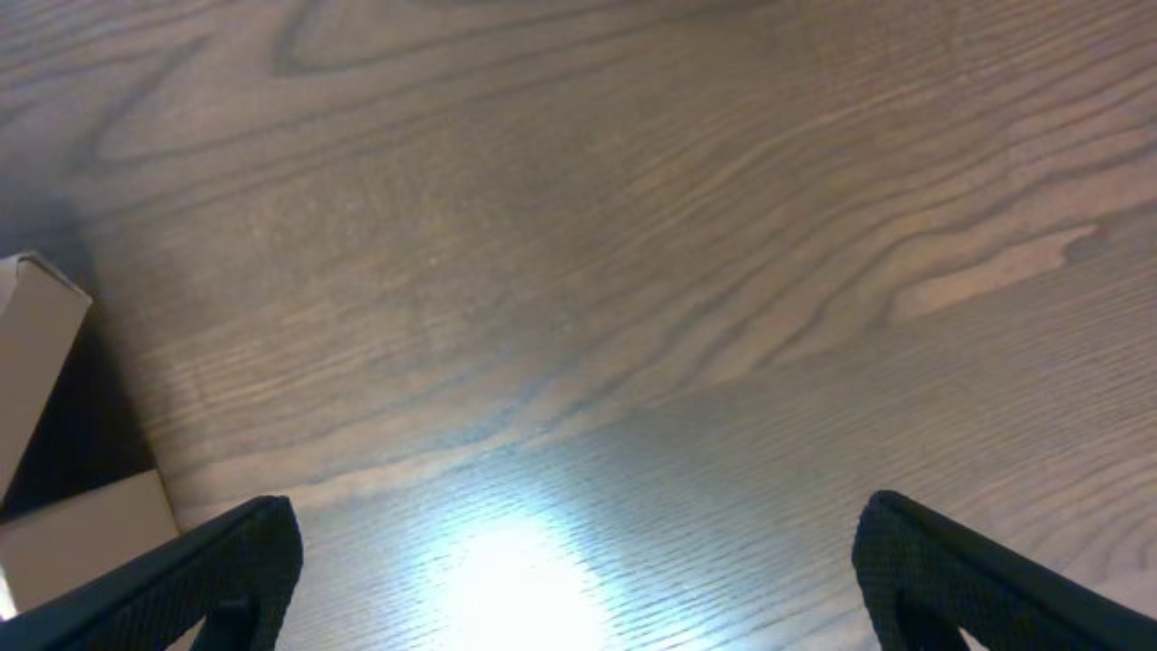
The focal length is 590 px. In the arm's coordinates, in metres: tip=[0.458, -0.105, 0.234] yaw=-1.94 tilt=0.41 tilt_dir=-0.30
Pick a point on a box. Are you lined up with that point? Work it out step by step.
Box: pixel (65, 541)
Where the gripper would land: (588, 376)
Offset right in the picture ≈ -0.253 m
Offset up in the picture ≈ -0.077 m
Picture right, in the arm's axes = (cos(yaw), sin(yaw)) = (cos(-1.94), sin(-1.94)) = (-0.361, -0.933)
Picture up, in the arm's axes = (-sin(yaw), cos(yaw)) = (0.933, -0.361)
Move = offset right × picture right + offset up × picture up = -0.253 × (-0.361, -0.933) + (-0.077) × (0.933, -0.361) = (0.019, 0.264) m
Target = tip + move = (0.458, -0.105) + (0.019, 0.264) = (0.477, 0.159) m
Distance to move = √(0.019² + 0.264²) = 0.265 m
Lined up (within 0.02 m)? 0.265 ≥ 0.02, so no
